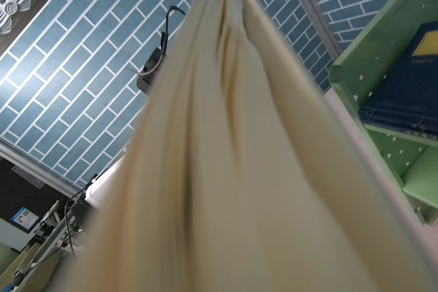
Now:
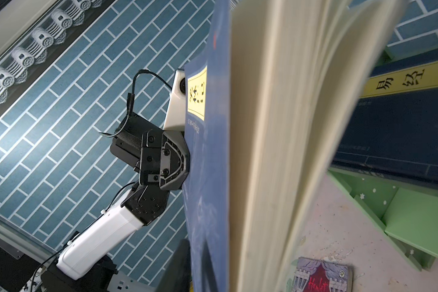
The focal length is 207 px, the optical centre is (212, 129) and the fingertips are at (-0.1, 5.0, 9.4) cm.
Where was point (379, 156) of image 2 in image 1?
[436, 118]
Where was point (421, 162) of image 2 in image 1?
out of view
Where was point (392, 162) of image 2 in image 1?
out of view
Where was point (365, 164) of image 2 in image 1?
[418, 125]
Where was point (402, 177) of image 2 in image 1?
out of view
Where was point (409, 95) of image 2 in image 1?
out of view
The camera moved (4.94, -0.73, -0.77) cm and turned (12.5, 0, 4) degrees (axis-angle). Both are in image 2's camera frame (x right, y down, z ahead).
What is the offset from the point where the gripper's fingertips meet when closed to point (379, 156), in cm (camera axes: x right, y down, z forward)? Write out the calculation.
Match in image 1: (436, 118)
Lens distortion: small
Without the rotation = (436, 118) rotated by (-12.5, 0, -4) degrees = (437, 148)
Shift in x = 437 - 379 = 58 px
Pixels from centre = 437 - 212 = 225 px
Depth = (focal length · move right - pixels from centre · move ahead) / shift = (207 · 4.94 - 225 · (-0.77)) / 58 = (1022.58 - (-173.25)) / 58 = 1195.83 / 58 = 20.6 cm
Right of the camera ≈ 16.6 cm
Down from the camera ≈ 2.4 cm
From the fingertips = (right, down, depth) - fingertips = (16.6, 2.4, 20.6) - (-0.1, 5.0, 9.4) = (16.7, -2.6, 11.2) cm
Between the fingers? no
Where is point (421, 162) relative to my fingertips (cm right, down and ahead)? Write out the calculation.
Match in image 1: out of view, so can't triangulate
Depth by eye ≈ 16.9 cm
Right of the camera ≈ 17.1 cm
Down from the camera ≈ 2.4 cm
From the fingertips = (right, down, depth) - fingertips = (17.1, 2.4, 16.9) - (-0.1, 5.0, 9.4) = (17.2, -2.6, 7.5) cm
Between the fingers? no
